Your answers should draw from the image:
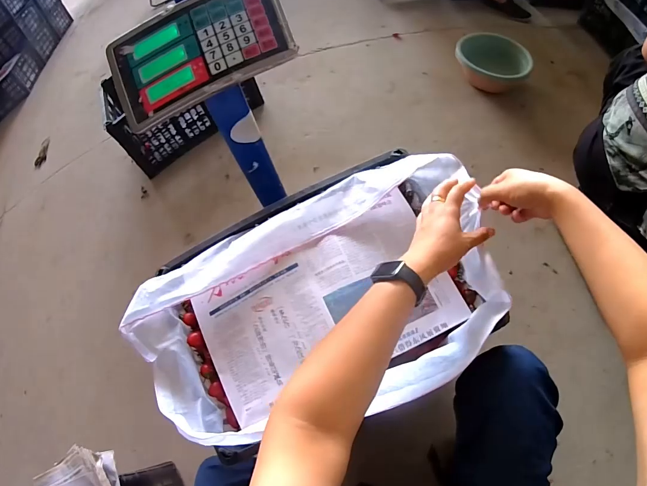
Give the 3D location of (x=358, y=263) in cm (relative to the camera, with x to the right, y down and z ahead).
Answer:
(5.1, 3.1, 54.4)

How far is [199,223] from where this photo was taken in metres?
1.066

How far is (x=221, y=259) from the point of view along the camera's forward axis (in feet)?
1.881

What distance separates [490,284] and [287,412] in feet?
0.921

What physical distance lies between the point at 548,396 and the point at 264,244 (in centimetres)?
49.7

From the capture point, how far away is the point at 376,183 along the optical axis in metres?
0.577

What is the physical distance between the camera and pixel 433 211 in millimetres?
438

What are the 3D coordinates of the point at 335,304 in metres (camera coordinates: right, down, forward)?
(0.016, 0.087, 0.525)

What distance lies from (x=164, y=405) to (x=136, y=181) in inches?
38.51

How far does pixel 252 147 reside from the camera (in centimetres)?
64.1

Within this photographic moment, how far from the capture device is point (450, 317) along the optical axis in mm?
504

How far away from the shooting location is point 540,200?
0.362 metres

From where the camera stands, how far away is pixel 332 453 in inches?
10.73

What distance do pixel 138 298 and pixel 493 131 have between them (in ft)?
3.597

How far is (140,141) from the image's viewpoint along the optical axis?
3.893ft

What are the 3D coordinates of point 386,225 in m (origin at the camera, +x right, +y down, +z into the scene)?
(0.098, -0.027, 0.573)

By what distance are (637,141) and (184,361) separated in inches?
32.95
